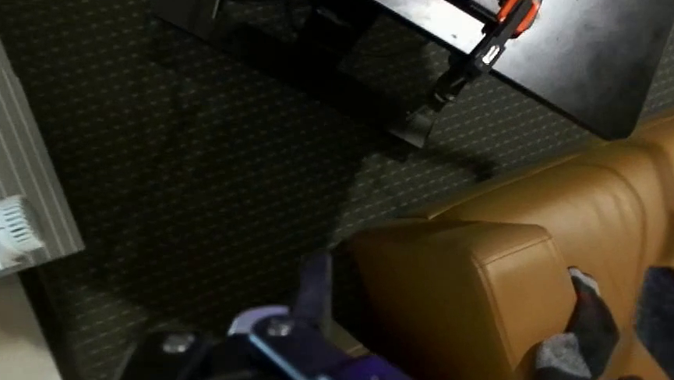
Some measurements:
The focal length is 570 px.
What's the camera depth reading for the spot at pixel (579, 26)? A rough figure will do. approximately 589 mm
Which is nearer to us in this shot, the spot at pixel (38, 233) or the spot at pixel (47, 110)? the spot at pixel (38, 233)
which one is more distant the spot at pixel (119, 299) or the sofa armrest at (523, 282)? the spot at pixel (119, 299)
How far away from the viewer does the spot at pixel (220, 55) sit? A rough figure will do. approximately 1277 mm
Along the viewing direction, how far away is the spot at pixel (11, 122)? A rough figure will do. approximately 900 mm
